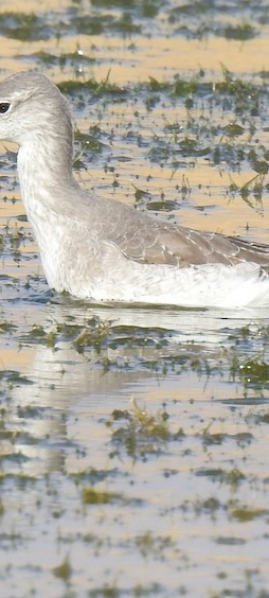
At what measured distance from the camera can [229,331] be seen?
40.0 ft

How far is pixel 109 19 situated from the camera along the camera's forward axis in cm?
1826

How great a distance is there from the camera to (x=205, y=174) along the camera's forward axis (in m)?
14.8

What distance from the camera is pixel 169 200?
14165 mm

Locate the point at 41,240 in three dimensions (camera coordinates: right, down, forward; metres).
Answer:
(-0.47, -0.30, 12.70)

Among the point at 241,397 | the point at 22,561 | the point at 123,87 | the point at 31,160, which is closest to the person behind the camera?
the point at 22,561

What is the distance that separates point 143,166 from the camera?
1491 centimetres

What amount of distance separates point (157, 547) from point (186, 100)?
7445 mm

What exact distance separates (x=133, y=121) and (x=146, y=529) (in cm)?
697

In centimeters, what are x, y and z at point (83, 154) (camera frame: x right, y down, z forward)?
(-31, -87, 1512)

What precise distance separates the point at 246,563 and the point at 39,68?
853 cm

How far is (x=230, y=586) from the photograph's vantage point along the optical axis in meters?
8.76

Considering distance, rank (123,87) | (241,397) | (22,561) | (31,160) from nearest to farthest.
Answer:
1. (22,561)
2. (241,397)
3. (31,160)
4. (123,87)

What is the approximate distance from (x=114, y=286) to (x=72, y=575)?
153 inches

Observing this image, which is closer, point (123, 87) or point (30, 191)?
point (30, 191)

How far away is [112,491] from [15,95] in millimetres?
3815

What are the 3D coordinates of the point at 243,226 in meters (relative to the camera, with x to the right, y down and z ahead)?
(0.60, -0.40, 13.73)

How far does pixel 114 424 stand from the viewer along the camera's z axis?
416 inches

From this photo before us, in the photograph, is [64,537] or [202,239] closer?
[64,537]

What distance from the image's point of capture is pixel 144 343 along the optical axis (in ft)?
38.9

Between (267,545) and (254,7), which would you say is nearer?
(267,545)

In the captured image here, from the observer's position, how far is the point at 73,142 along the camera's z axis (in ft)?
46.9

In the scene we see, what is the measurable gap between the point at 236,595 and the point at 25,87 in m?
4.91
